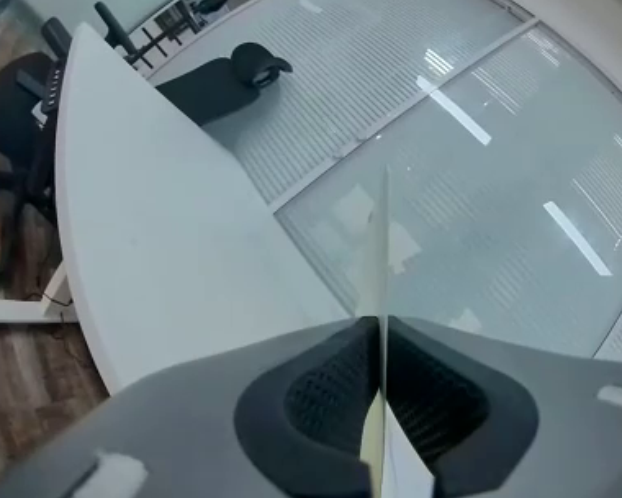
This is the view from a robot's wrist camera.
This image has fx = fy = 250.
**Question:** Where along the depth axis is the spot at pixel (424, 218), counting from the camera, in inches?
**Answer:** approximately 26.1 in

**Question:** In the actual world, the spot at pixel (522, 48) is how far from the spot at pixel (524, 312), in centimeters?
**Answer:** approximately 110.9 cm

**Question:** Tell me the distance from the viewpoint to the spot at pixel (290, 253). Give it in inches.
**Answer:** approximately 26.2 in

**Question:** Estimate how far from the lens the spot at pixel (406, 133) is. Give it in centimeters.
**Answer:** approximately 69.1 cm

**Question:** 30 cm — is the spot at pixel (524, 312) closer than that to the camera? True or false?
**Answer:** false

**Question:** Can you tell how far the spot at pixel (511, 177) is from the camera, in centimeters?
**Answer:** approximately 58.8 cm

